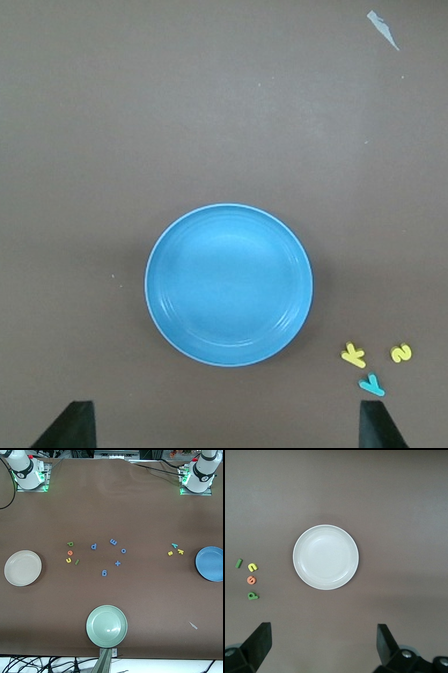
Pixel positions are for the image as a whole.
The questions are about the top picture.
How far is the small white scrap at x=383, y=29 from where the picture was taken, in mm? 511 mm.
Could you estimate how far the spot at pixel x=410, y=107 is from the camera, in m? 0.518 m.
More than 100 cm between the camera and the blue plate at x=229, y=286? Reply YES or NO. NO.
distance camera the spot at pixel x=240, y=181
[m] 0.541 m.
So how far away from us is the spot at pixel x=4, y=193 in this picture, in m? 0.561 m.
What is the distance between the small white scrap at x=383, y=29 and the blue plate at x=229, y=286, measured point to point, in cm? 35.1 cm.
